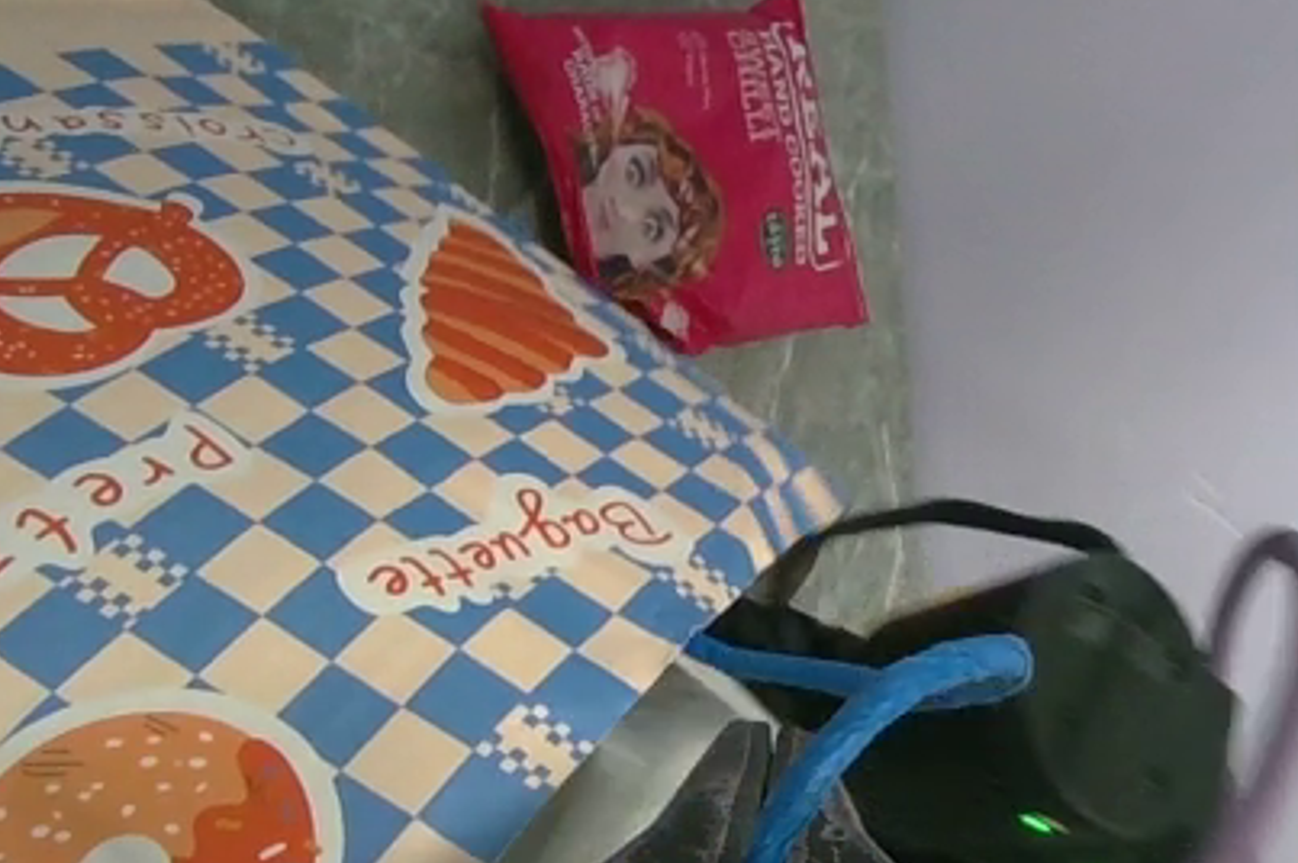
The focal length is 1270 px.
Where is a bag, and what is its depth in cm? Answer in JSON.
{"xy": [677, 120], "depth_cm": 61.9}
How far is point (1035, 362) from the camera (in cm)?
91.8
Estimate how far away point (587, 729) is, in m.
0.19
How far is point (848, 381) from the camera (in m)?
0.85
